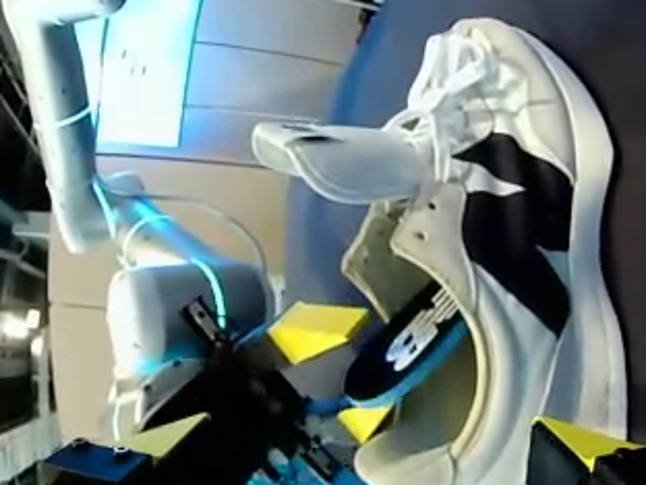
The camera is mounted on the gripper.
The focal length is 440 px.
> 400 mm — is the point at (x=589, y=258) closer than that to the camera?
Yes.
> I need to know if the point at (x=303, y=65) is closer than 5400 mm to the camera.
Yes.
> Depth-wise, the point at (x=392, y=88) or the point at (x=228, y=40): which comes first?
The point at (x=392, y=88).
> Compared with the point at (x=280, y=243), is the point at (x=603, y=179) closer to the camera?
Yes.
